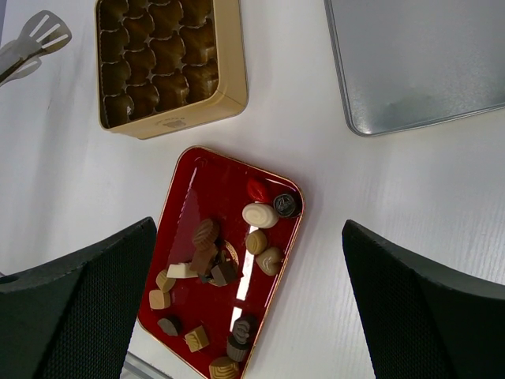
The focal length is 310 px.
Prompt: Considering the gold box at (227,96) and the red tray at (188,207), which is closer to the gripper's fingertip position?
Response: The gold box.

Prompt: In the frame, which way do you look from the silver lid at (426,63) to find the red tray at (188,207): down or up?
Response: Down.

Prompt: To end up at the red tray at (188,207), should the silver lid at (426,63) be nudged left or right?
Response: Left.

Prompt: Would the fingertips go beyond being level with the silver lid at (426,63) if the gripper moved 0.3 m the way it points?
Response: Yes.

